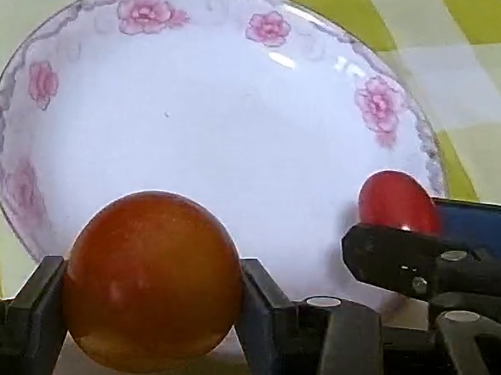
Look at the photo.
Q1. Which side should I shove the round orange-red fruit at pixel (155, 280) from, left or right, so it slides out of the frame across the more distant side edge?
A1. left

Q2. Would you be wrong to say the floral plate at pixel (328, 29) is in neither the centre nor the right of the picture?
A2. yes

